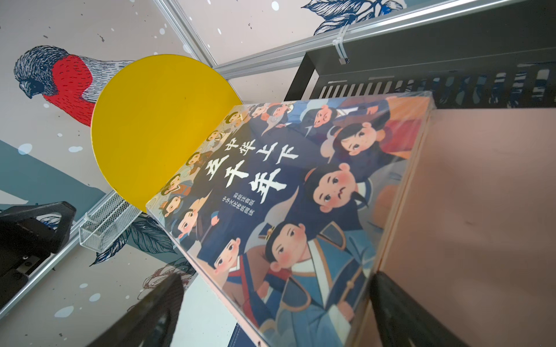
**Question:** What tool-frame translation puts the tip on the pink board located at (481,210)?
**Answer:** Right 114 millimeters, then up 21 millimeters, then forward 24 millimeters

